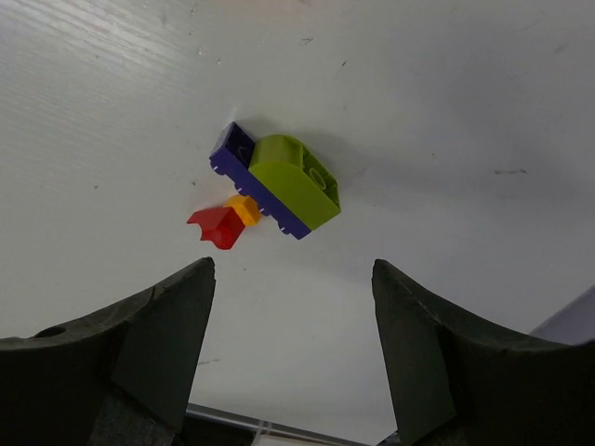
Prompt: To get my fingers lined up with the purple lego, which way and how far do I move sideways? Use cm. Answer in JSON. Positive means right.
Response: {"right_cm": -2.9}

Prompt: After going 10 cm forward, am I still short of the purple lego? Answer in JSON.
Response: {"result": false}

